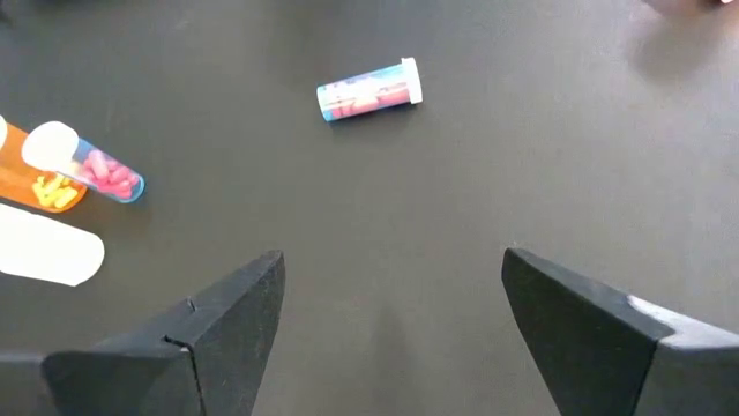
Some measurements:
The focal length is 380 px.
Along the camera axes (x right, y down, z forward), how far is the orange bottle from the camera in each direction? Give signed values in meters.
(-0.214, -0.013, 0.237)
